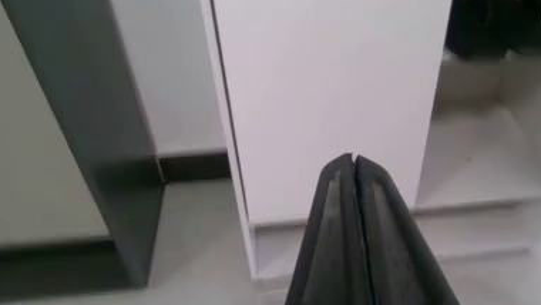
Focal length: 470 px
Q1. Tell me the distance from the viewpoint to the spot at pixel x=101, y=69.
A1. 28.6 inches

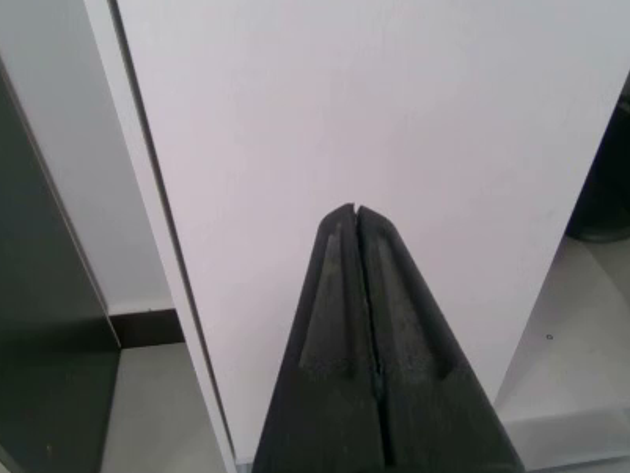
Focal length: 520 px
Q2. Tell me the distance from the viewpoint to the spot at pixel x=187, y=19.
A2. 9.1 inches

